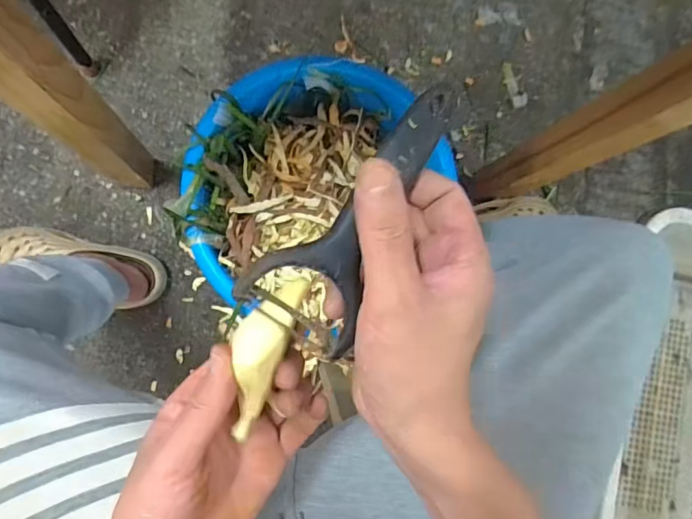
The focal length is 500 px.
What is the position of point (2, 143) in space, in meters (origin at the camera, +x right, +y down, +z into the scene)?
(-0.609, -0.206, 0.874)

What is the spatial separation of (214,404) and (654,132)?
567 mm

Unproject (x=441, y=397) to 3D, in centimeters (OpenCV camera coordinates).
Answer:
(4.3, 6.2, 22.8)

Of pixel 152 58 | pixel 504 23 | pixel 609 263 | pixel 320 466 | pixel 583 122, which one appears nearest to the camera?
pixel 320 466

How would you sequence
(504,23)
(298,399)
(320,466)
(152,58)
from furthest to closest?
1. (504,23)
2. (152,58)
3. (320,466)
4. (298,399)

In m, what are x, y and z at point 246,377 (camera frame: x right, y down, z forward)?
(-0.050, 0.059, 0.251)

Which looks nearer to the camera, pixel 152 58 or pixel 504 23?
pixel 152 58

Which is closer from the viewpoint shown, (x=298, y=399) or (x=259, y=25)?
(x=298, y=399)

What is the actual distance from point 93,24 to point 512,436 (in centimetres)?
97.3

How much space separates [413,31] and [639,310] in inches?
30.24

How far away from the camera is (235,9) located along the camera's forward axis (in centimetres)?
95.6

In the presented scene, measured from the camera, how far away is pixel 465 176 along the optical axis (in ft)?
3.22

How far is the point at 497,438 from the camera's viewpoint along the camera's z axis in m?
0.41

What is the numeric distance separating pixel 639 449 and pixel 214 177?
97.0 centimetres

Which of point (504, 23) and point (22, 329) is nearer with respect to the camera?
point (22, 329)

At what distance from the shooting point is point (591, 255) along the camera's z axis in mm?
459

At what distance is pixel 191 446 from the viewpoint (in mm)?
248

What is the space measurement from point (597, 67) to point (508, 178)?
15.96 inches

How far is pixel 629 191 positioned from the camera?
1.05 metres

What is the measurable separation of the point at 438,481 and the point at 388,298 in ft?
0.30

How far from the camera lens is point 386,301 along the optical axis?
0.22 m

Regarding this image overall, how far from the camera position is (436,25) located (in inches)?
39.90

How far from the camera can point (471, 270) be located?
0.774 ft
